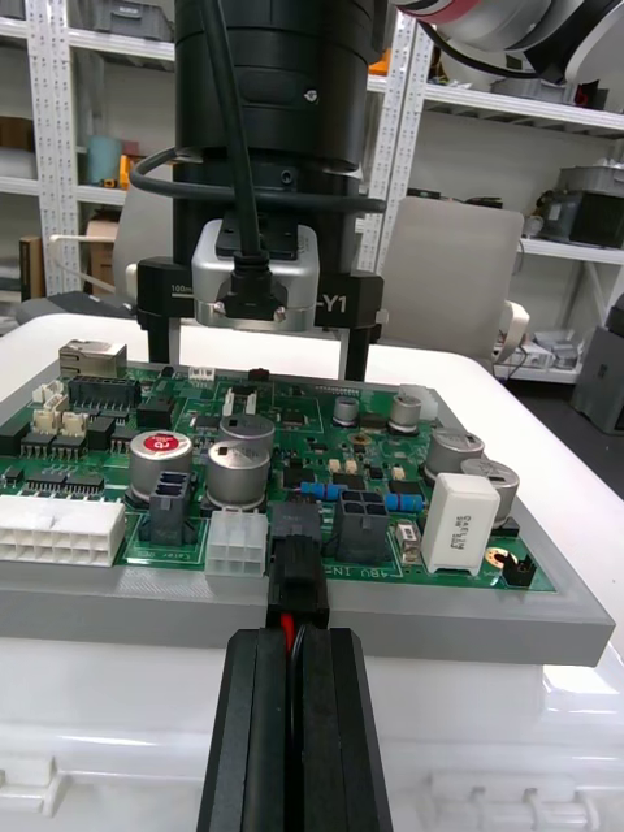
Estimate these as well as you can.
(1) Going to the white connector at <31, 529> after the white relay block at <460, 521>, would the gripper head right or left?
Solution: left
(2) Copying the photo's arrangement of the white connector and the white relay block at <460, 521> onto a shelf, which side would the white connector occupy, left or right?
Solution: left
